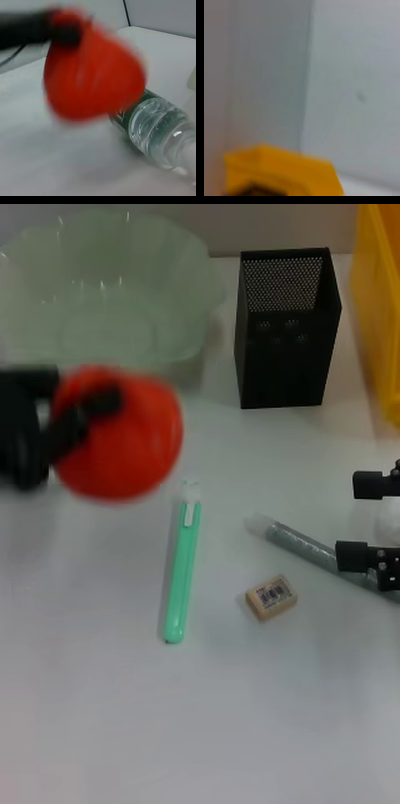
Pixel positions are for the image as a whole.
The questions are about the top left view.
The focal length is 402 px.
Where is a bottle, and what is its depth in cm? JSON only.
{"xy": [165, 136], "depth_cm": 38.8}
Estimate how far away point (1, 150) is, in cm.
54.1
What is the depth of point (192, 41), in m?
0.737
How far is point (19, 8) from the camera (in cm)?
86.2
